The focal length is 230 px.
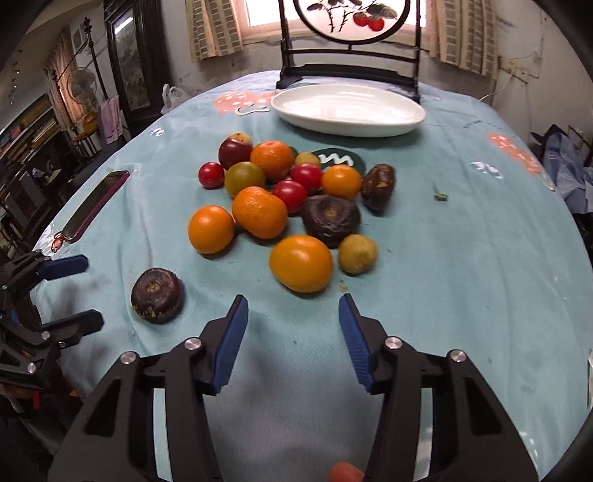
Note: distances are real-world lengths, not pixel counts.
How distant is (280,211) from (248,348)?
9.7 cm

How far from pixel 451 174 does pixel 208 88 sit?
1580mm

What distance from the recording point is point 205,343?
0.256 feet

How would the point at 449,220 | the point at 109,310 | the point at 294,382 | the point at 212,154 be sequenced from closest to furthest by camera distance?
the point at 294,382 < the point at 109,310 < the point at 449,220 < the point at 212,154

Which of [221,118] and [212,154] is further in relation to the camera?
[221,118]

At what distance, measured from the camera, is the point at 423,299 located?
0.13m

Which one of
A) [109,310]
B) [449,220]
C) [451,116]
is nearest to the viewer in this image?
[109,310]

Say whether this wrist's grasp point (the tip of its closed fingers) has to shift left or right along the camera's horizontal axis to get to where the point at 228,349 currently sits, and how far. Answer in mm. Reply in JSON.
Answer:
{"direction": "left", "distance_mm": 27}

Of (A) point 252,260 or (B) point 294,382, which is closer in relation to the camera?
(B) point 294,382

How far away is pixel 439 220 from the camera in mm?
178

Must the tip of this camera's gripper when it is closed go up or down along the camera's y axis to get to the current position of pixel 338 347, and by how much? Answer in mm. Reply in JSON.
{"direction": "down", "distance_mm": 26}

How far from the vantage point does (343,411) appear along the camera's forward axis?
9.5cm

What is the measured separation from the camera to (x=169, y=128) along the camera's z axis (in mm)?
388

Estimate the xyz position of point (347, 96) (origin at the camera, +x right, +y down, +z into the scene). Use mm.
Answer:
(109, -298, 387)

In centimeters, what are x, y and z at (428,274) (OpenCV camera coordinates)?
(10.0, 2.4, 14.7)

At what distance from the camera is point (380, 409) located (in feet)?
0.30

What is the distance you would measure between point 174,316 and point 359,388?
13.3 centimetres

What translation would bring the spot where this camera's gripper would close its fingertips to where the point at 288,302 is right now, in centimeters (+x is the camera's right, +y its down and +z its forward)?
(-0.4, 0.3, 1.7)

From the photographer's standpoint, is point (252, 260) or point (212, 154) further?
point (212, 154)

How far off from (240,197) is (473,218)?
219 millimetres

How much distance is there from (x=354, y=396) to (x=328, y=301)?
64 millimetres

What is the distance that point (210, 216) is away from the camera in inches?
6.49

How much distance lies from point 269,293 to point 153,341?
0.309 ft

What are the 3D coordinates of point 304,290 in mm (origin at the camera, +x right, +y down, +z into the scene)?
(7, 30, 140)

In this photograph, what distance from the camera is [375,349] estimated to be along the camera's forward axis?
0.244ft

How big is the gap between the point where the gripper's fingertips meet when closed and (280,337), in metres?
0.02

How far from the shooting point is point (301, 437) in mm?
87
